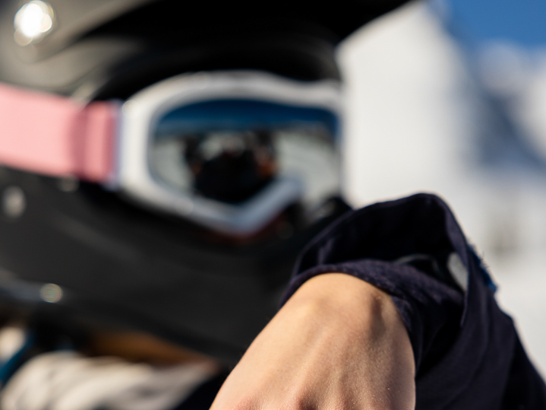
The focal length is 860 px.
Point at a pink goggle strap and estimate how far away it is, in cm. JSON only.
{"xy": [23, 126], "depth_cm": 55.1}
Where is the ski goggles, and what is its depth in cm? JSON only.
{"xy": [164, 140], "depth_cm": 53.3}
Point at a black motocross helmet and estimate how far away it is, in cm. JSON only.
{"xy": [118, 58], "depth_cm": 53.9}
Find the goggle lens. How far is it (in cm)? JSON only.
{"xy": [245, 149], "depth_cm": 53.5}
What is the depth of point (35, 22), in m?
0.554
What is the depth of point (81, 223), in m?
0.543
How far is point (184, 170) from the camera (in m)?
0.534
